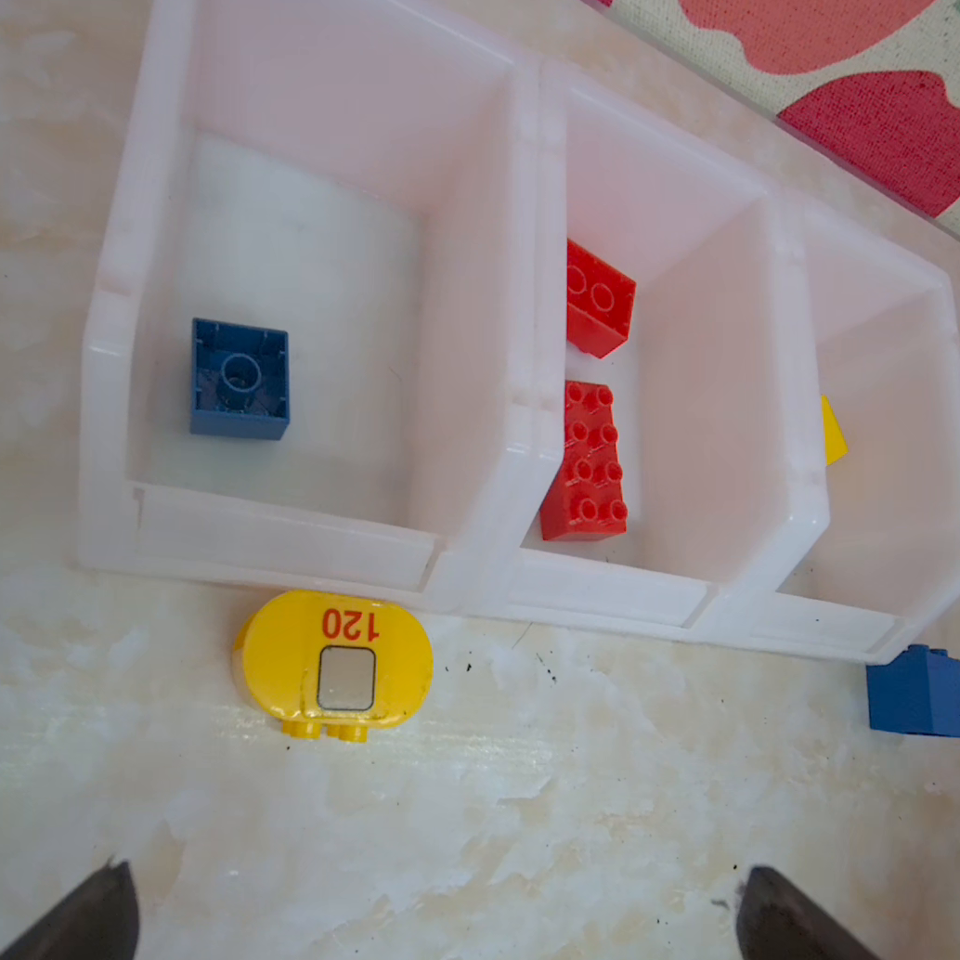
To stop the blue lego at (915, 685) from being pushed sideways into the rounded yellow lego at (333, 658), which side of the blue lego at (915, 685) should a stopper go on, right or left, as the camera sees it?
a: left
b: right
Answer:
a
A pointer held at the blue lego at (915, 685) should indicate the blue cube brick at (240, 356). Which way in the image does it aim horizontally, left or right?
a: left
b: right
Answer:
a
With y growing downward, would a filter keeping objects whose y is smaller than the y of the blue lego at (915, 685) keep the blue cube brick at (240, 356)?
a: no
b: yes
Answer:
b
